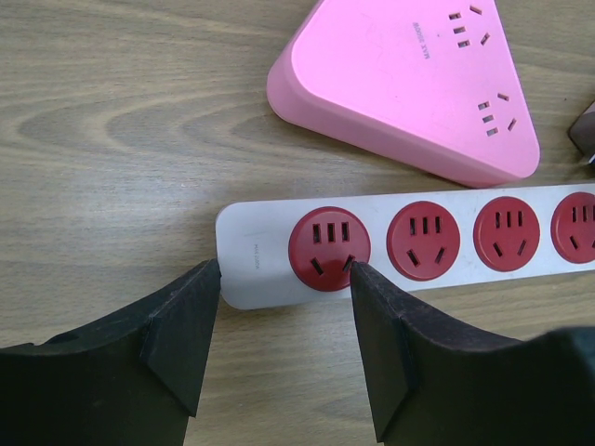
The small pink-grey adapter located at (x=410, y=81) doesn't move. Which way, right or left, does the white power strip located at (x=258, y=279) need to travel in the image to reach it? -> right
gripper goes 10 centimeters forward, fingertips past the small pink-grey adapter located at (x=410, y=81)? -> yes
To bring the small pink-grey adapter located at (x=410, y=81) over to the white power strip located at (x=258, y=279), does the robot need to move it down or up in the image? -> down
